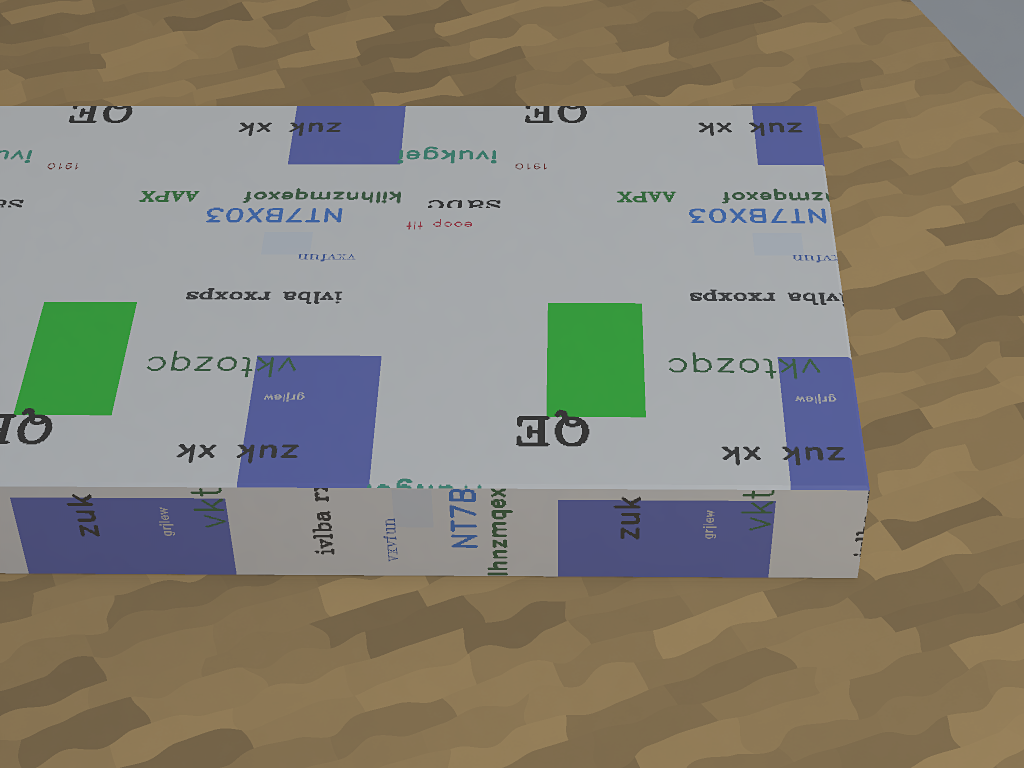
Taking 0.98 m as the threshold, is the spot at pixel x=771, y=206 beyond it from the camera? Return a boolean.
false

Taking 0.87 m as the threshold, is the spot at pixel x=215, y=212 beyond it from the camera? Return a boolean.
false

Taking 0.43 m as the threshold, is the spot at pixel x=718, y=236 beyond it from the camera? Return a boolean.
true

Taking 0.4 m as the threshold, is the spot at pixel x=611, y=199 beyond it from the camera? Return a boolean.
true

Taking 0.2 m as the threshold, is the spot at pixel x=366, y=518 beyond it from the camera? Return a boolean.
true

